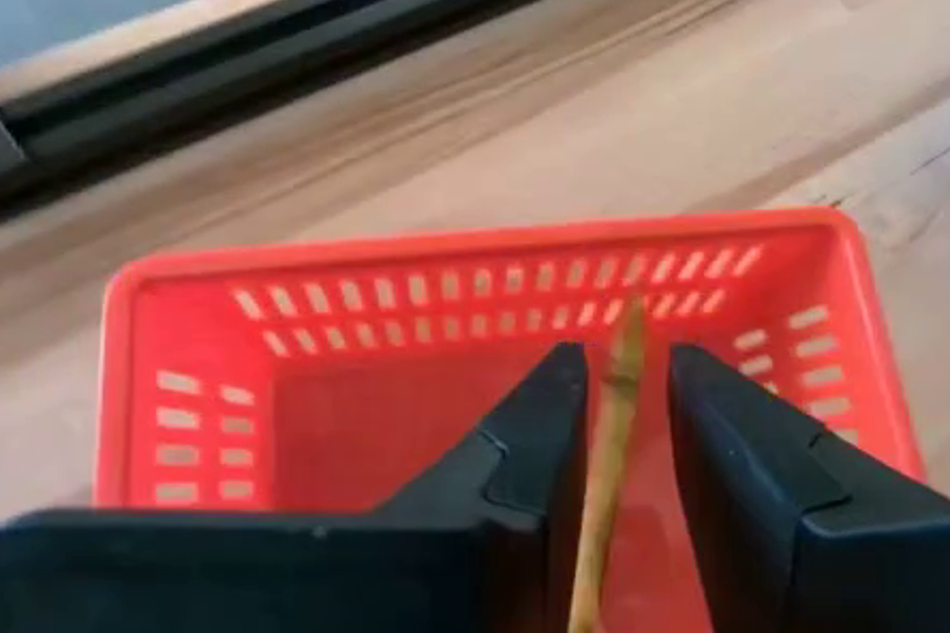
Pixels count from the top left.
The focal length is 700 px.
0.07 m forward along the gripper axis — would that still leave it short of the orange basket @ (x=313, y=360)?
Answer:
Nope
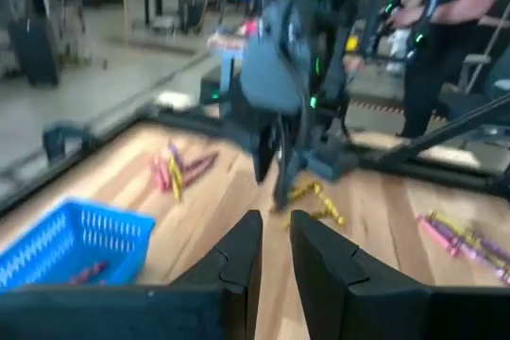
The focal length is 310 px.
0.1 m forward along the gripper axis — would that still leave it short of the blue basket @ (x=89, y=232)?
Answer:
Yep
